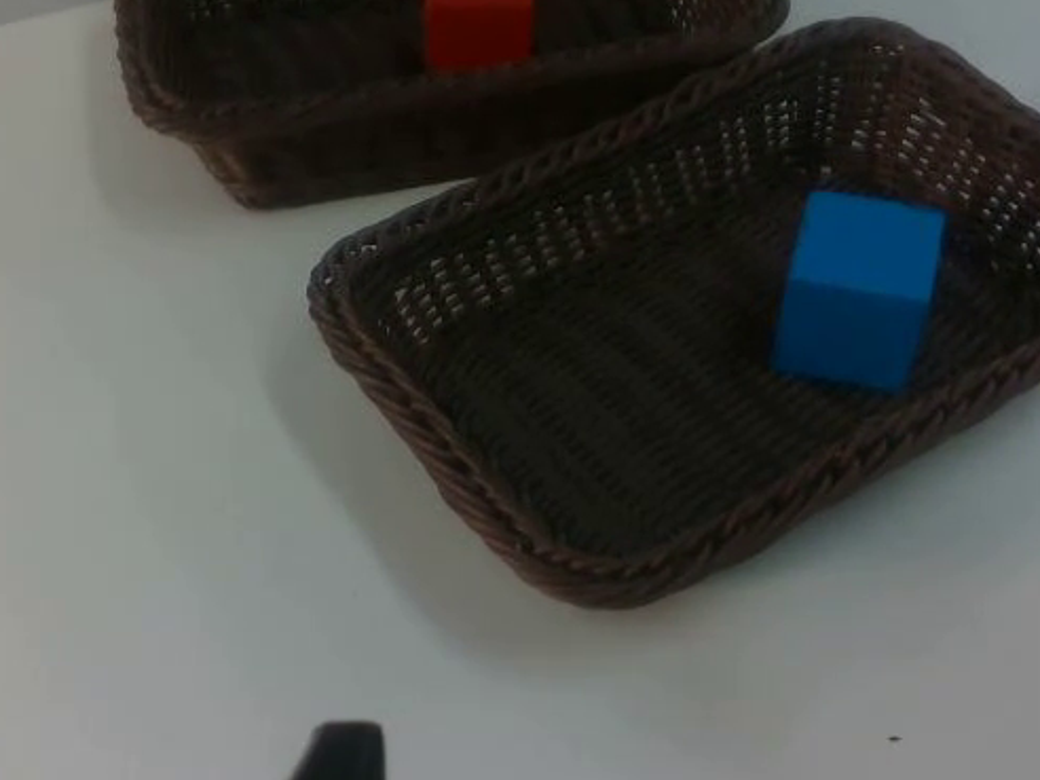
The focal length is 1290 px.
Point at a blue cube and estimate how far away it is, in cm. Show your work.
Pixel: (865, 261)
Endpoints: (841, 382), (877, 199)
Span in pixels = √((877 − 841)² + (382 − 199)²) = 187 px
True span ≈ 6.9 cm
Depth = focal length × true span ÷ span in pixels = 1290 × 6.9 ÷ 187 = 47.6 cm
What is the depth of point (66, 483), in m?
0.507
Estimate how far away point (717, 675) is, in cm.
43.9
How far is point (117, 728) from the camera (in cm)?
43.8
